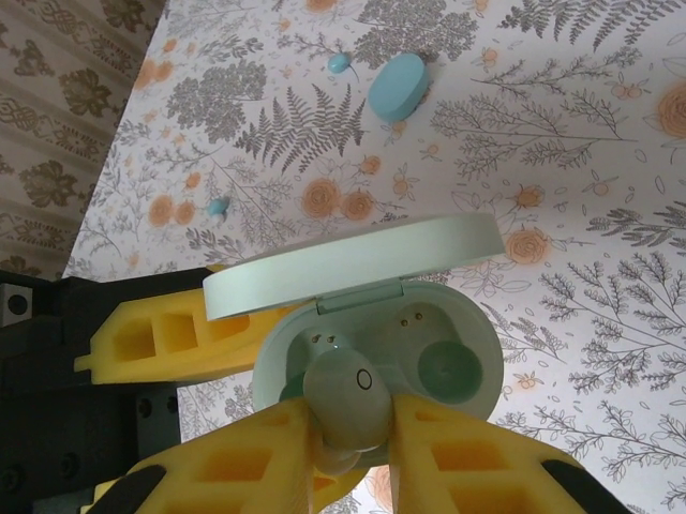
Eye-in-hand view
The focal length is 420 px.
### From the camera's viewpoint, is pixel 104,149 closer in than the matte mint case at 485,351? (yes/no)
no

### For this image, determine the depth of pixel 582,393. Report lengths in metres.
0.28 metres

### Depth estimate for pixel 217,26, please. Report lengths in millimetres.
528 millimetres

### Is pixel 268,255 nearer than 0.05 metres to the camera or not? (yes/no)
no

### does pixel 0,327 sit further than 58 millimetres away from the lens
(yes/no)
yes

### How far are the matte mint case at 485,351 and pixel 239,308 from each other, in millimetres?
58 millimetres

